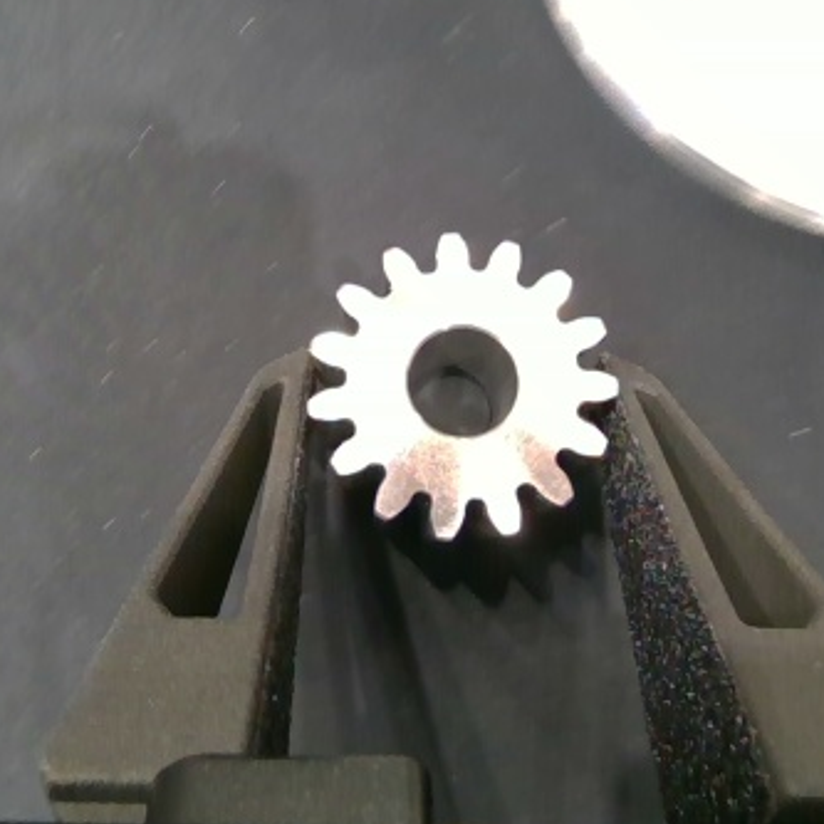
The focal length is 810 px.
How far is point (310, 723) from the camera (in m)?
0.126
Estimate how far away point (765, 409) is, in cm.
13.6
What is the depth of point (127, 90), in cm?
14.3
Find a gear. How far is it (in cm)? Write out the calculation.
Position in the image: (463, 332)
Opposite edges: (345, 474), (558, 317)
Apparent size = sqrt((558 - 345)^2 + (474 - 317)^2) = 265 px
True size: about 3.7 cm
Depth = focal length * true size / apparent size = 810 * 3.7 / 265 = 11.3 cm
